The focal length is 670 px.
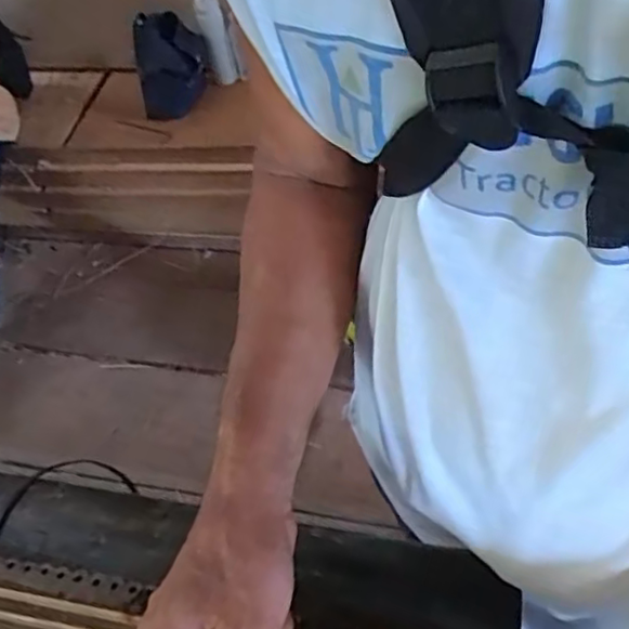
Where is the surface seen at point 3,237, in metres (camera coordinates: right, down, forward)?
(-0.846, -0.209, 1.879)

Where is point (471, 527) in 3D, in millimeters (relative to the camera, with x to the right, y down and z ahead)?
(85, 115, 360)

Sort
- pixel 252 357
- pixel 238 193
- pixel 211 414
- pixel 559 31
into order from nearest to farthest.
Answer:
pixel 559 31, pixel 252 357, pixel 211 414, pixel 238 193

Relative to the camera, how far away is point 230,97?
189.8cm

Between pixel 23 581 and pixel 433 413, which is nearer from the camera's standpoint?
pixel 433 413

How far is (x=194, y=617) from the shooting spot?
12.76 inches

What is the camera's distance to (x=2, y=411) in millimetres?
1598

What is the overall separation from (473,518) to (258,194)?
240 mm

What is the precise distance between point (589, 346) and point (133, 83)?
183.1 cm

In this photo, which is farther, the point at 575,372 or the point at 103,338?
the point at 103,338

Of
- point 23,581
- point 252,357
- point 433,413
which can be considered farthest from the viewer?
point 23,581

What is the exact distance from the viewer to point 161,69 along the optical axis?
164.8 cm

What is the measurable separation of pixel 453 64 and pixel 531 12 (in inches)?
1.15

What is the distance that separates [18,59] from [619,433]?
1.847 m

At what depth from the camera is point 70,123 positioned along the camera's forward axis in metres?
1.760

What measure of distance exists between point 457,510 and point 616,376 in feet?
0.443

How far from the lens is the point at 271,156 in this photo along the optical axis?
42.8cm

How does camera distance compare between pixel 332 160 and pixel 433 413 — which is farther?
pixel 332 160

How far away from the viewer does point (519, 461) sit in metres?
0.306

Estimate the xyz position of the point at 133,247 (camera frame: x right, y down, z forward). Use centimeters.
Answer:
(-51.9, -19.3, 196.7)

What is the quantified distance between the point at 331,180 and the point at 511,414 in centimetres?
20.2

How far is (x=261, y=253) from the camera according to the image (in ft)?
1.405

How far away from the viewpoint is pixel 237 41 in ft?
5.620
